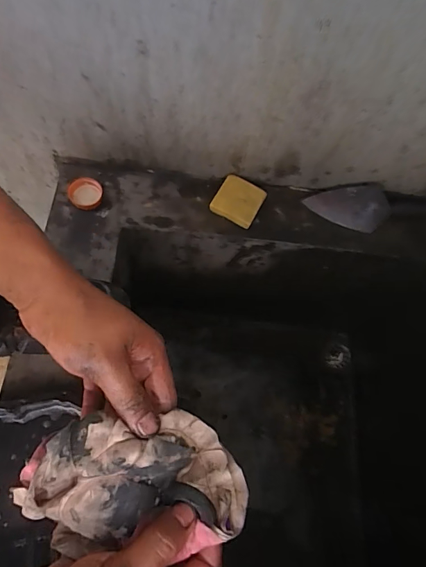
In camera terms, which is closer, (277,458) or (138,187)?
(138,187)

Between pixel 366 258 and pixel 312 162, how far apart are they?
0.647ft

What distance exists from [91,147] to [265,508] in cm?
89.0

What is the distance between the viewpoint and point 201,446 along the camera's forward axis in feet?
0.964

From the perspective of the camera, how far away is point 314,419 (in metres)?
1.049

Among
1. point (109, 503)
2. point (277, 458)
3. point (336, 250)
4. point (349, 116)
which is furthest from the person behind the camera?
point (277, 458)

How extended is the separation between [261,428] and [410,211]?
2.193 ft

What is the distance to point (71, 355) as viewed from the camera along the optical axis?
25.5cm

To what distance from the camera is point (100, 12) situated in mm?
431

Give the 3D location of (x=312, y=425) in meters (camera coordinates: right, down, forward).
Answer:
(0.263, 0.375, 1.044)

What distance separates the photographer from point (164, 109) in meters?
0.553

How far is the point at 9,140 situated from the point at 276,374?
2.810 ft

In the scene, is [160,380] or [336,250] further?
[336,250]

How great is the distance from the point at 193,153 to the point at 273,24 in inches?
9.27

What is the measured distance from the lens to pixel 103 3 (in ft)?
1.383

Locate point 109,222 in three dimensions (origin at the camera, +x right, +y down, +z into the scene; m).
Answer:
(-0.174, -0.102, 0.653)

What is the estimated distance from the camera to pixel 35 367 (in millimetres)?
565

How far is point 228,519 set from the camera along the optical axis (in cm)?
27.0

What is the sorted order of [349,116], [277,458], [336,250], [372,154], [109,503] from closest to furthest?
[109,503] < [349,116] < [372,154] < [336,250] < [277,458]

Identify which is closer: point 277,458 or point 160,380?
point 160,380

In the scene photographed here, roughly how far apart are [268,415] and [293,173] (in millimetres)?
668

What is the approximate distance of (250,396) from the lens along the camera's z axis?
1.110 m

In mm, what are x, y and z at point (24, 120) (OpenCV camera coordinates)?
(-291, -252, 600)
